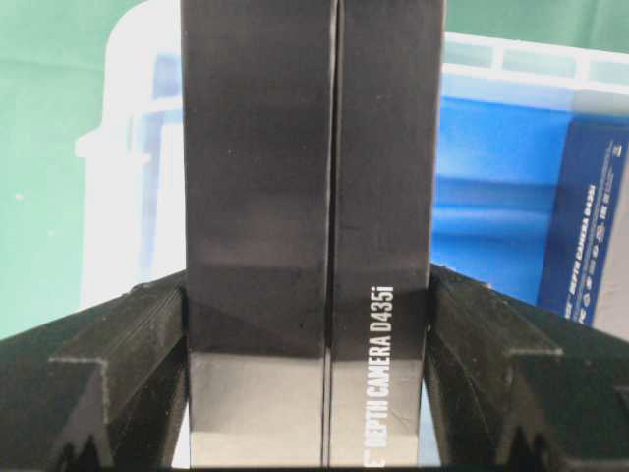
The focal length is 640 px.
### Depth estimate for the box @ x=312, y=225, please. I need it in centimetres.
12.8

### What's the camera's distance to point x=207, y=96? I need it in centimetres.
12.1

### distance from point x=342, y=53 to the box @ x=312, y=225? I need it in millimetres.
34

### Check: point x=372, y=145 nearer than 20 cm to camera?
yes

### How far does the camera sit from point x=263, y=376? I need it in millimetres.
137

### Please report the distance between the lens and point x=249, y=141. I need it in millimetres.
124

